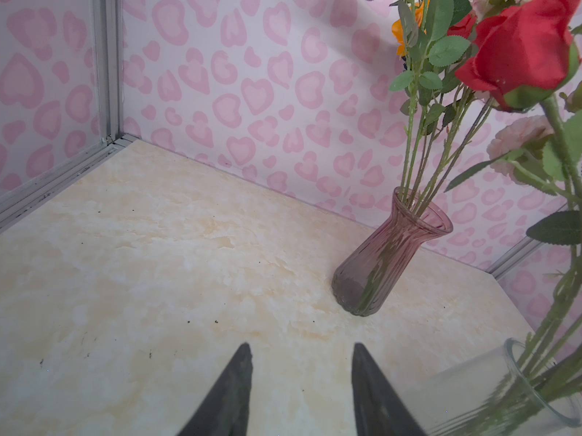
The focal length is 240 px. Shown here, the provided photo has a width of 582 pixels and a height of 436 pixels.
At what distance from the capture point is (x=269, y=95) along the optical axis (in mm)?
556

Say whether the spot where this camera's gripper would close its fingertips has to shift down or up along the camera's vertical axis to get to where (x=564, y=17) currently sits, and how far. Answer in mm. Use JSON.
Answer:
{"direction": "up", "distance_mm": 139}

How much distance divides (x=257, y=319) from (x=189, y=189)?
0.985 feet

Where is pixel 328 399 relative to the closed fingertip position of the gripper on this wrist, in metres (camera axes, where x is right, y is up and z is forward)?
(0.048, -0.176, 0.232)

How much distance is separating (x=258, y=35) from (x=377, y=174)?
0.409 metres

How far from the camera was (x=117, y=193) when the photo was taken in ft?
1.477

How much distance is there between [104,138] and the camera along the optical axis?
1.920ft

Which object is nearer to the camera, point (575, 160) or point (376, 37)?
point (575, 160)

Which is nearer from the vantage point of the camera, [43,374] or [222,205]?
[43,374]

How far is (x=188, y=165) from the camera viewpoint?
589mm

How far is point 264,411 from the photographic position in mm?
292

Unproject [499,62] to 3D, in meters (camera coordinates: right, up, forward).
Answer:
(0.115, 0.080, 0.130)

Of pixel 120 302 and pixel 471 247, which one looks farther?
pixel 471 247

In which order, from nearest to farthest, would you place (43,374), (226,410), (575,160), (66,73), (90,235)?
(226,410) < (575,160) < (43,374) < (90,235) < (66,73)

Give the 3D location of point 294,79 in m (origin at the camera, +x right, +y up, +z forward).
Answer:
(0.009, 0.284, 0.537)

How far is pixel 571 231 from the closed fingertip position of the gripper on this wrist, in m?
0.222

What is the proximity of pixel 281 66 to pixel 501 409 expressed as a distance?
601 mm

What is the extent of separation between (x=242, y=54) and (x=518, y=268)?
98.9 cm

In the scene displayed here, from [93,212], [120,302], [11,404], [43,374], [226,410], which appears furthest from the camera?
[93,212]

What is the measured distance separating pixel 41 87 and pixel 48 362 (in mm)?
409

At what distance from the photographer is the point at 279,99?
560mm

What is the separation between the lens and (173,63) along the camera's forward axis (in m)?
0.530

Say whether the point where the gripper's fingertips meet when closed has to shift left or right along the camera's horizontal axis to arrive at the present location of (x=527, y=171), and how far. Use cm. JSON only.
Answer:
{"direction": "right", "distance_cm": 15.9}

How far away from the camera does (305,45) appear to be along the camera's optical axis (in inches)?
19.77

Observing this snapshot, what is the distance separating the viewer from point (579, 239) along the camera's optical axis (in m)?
0.169

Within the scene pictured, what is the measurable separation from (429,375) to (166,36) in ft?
2.549

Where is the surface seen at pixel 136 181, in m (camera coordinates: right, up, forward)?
(-0.299, 0.067, 0.488)
